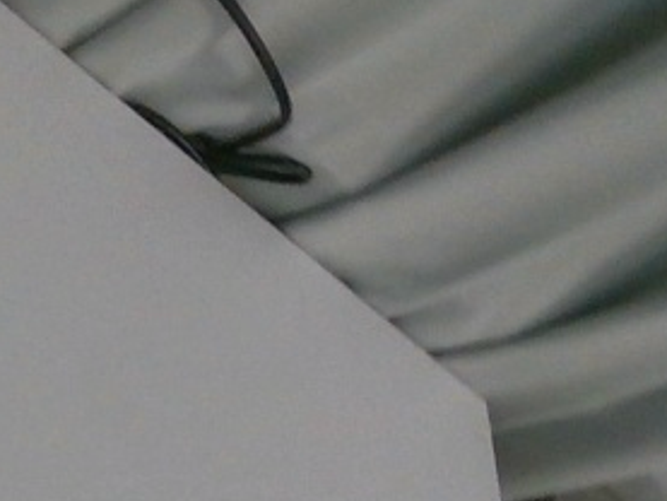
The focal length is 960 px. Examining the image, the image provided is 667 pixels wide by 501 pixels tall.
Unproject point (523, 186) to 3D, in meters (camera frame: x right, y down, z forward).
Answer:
(0.107, -0.036, 0.566)

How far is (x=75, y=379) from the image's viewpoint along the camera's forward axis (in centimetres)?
42.0

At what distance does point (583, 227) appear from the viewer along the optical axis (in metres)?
0.59

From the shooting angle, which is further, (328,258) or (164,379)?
(328,258)

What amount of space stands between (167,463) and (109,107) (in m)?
0.21

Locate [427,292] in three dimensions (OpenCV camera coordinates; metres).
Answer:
(0.061, 0.029, 0.656)

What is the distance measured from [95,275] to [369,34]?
0.615 ft

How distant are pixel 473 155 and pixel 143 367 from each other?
22.4cm

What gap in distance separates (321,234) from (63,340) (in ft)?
0.77

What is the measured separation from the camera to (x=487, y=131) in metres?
0.56

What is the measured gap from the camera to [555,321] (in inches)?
27.09

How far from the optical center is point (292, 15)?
0.50m

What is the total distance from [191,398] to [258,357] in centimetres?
7.1

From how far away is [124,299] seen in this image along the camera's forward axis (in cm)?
47.1

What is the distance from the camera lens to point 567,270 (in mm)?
638

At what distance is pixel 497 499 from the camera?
70.7 cm

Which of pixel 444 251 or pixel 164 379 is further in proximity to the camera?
pixel 444 251

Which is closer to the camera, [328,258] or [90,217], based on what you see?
[90,217]

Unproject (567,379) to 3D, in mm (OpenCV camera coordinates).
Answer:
(169, 95, 722)

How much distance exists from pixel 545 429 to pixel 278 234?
0.30m

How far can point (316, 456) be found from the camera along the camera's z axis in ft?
1.79
